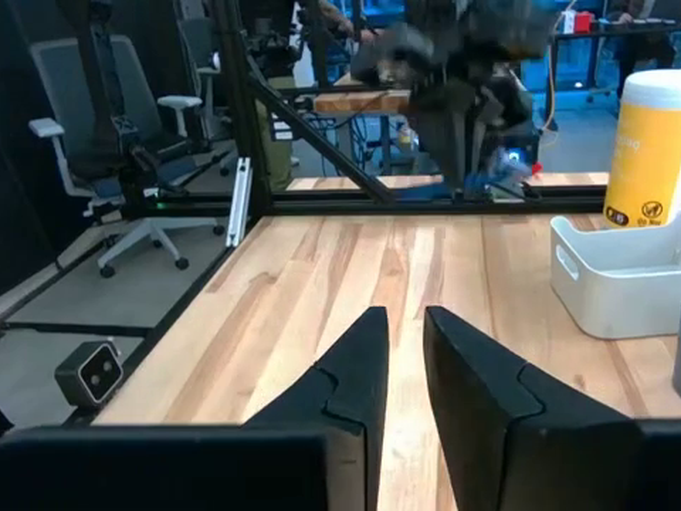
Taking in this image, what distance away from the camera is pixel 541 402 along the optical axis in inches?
2.38

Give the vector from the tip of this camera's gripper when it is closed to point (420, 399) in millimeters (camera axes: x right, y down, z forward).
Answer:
(56, 113, 310)

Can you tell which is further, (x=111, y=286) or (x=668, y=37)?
(x=668, y=37)

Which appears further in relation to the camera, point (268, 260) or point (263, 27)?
point (263, 27)

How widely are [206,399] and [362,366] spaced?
413 millimetres

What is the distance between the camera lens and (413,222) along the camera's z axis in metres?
0.74

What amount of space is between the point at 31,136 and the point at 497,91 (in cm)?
259.0

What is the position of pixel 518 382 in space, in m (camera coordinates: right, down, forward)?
(0.026, 0.019, 0.067)

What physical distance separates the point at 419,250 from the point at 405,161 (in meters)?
2.38

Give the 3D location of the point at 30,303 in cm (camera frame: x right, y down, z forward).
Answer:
(-144.7, 22.3, 225.2)

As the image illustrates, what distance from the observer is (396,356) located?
471mm

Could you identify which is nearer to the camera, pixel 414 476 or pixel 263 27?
pixel 414 476

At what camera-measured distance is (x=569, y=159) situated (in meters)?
3.07

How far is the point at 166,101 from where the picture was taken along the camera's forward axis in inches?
92.82

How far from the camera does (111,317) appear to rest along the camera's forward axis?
6.783ft

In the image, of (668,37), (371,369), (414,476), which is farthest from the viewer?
(668,37)

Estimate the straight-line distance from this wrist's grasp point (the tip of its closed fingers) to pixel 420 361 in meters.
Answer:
0.37

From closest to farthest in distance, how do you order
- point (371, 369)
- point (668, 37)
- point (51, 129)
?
point (371, 369) < point (51, 129) < point (668, 37)

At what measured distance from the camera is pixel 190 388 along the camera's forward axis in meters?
0.46

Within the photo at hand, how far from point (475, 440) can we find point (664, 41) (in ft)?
14.79

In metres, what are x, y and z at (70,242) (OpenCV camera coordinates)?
(-1.452, -0.073, 2.580)

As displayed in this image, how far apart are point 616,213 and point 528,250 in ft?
0.42

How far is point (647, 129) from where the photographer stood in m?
0.53

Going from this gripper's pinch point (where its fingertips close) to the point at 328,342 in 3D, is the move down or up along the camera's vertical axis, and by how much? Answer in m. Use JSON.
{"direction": "down", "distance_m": 0.076}

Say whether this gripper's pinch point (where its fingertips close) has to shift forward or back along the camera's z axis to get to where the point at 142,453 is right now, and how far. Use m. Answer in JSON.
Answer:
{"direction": "back", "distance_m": 0.072}

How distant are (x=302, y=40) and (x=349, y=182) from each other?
1241 mm

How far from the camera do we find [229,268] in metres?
0.67
